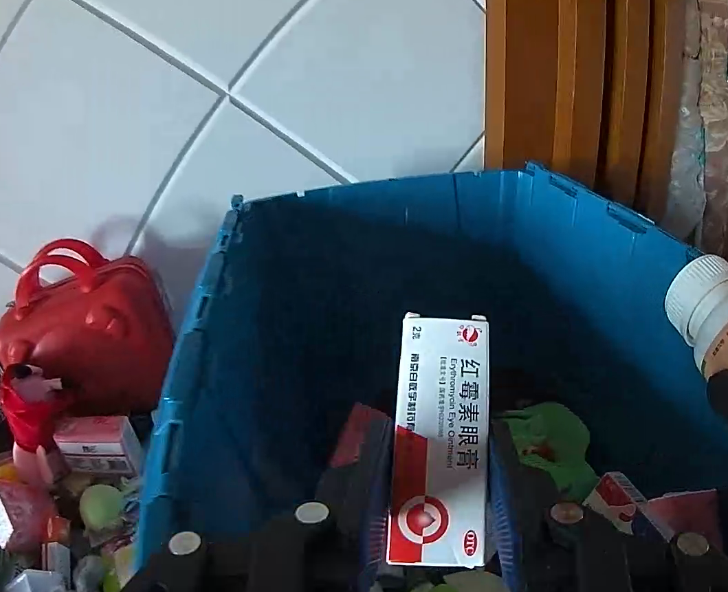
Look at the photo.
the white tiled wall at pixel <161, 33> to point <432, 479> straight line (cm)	66.6
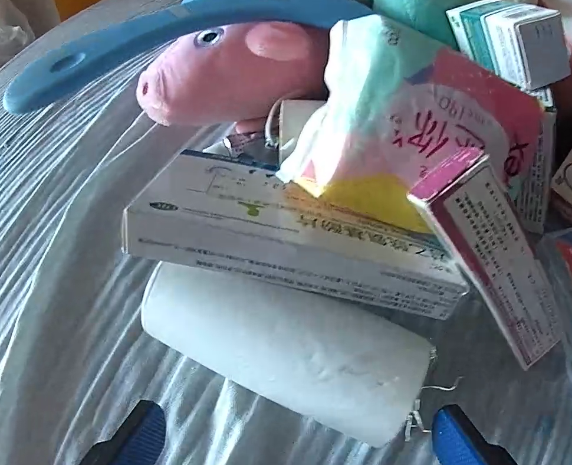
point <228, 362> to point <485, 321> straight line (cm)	12.4
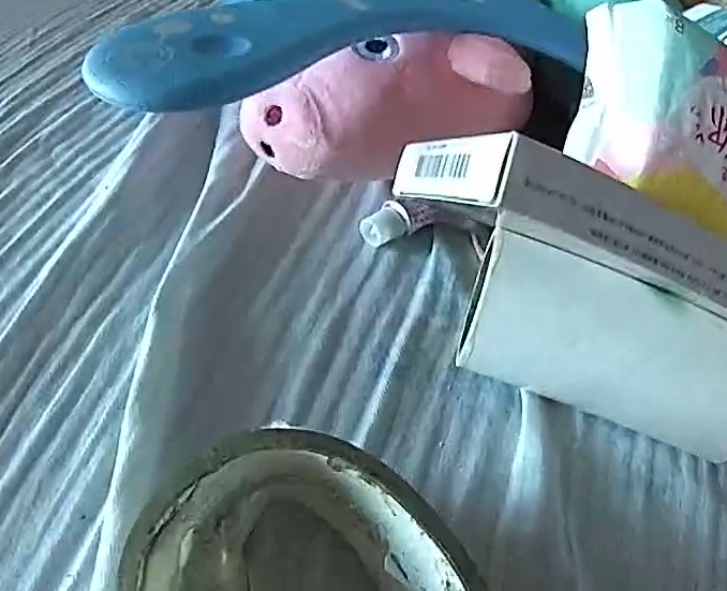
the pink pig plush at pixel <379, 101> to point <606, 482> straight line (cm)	14.1
